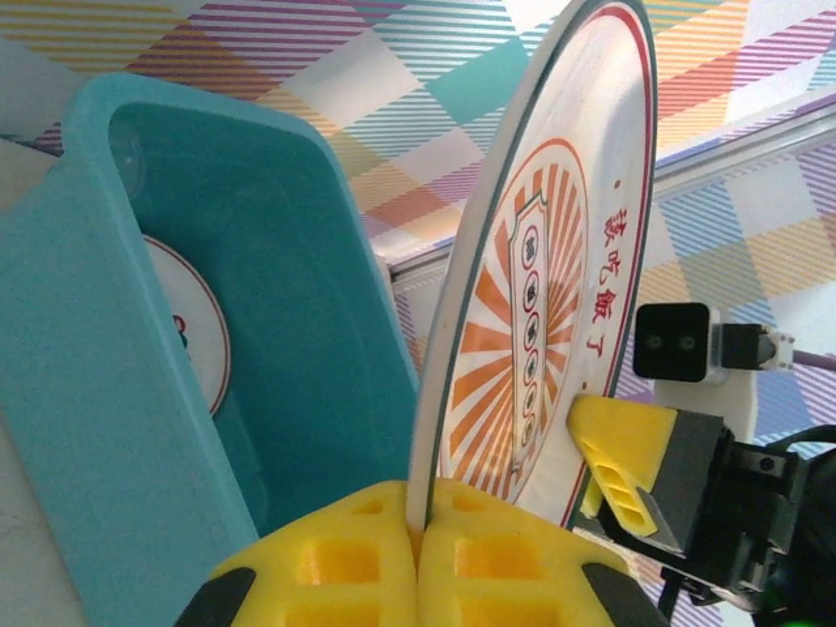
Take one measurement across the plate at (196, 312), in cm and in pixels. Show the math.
Actual size ≈ 12.8 cm
Edge pixels: (169, 248), (225, 388)
Apparent size = √((225 - 169)² + (388 - 248)²) = 151 px
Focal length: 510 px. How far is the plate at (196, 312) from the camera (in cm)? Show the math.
Distance from the camera = focal length · actual size / apparent size = 510 · 12.8 / 151 = 43.2 cm
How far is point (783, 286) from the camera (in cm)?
68.4
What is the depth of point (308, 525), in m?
0.073
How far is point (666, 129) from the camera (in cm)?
62.9
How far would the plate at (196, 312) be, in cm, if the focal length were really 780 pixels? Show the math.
Distance from the camera = focal length · actual size / apparent size = 780 · 12.8 / 151 = 66.1 cm
